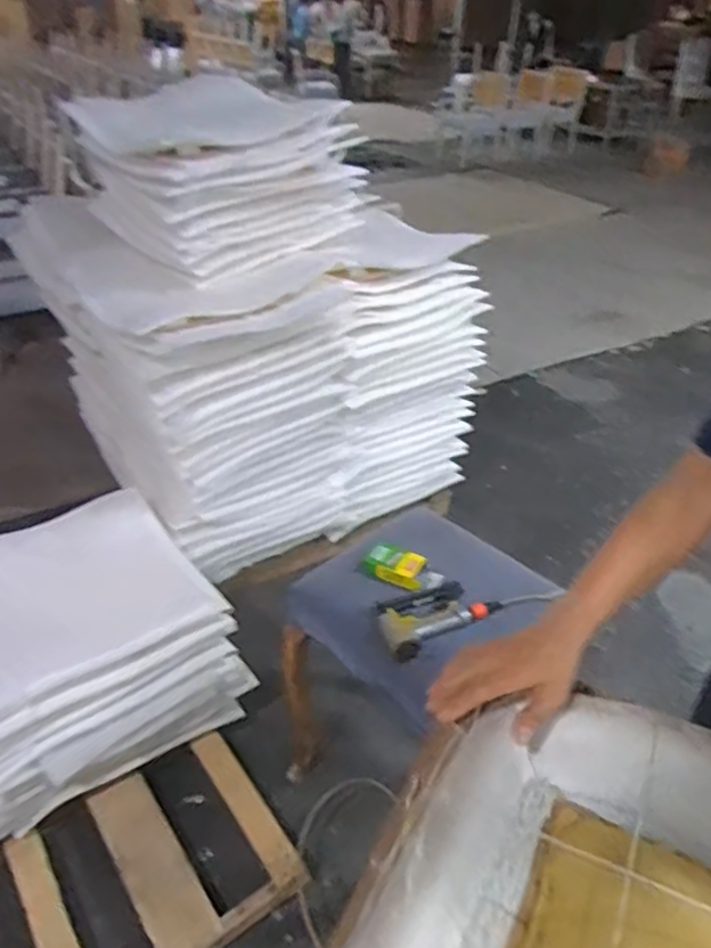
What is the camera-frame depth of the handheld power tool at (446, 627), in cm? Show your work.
Opposite edges: (395, 657), (497, 601)
Actual size parallel to the image plane ~ 22.2 cm
Size in the image = sqrt((497 - 395)**2 + (657 - 601)**2) = 116 px
Focal length ~ 700 px
Depth = focal length * actual size / size in the image = 700 * 22.2 / 116 = 134.0 cm
